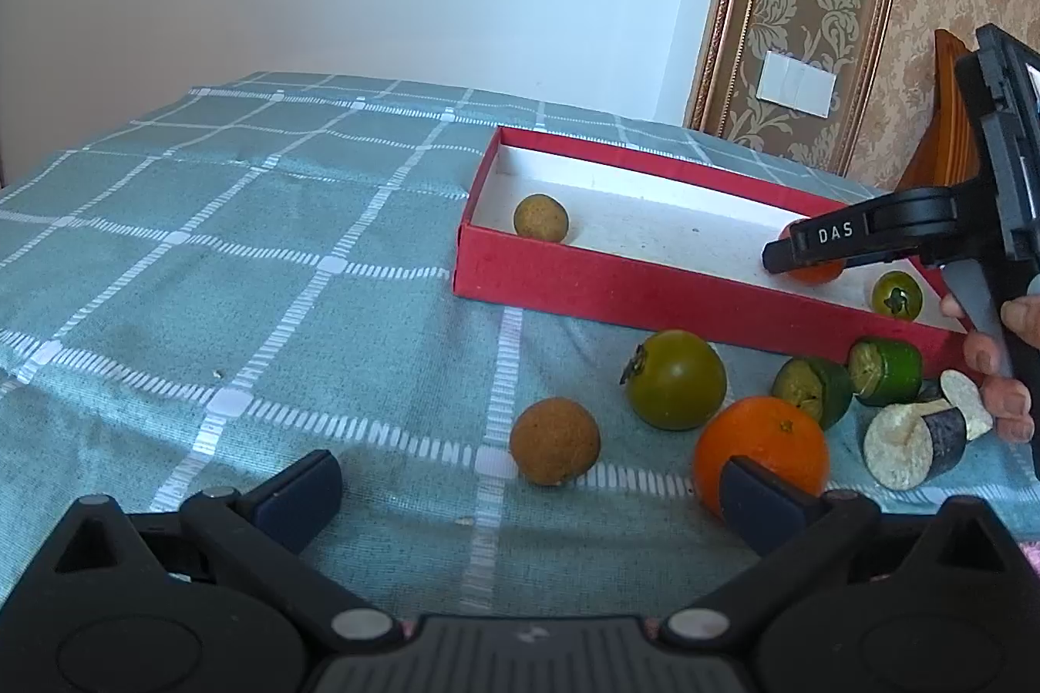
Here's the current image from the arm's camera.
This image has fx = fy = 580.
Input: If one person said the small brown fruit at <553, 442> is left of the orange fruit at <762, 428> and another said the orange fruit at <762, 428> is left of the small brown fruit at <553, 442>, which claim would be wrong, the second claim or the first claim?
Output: The second claim.
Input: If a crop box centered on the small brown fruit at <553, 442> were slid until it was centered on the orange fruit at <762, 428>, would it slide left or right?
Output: Right.
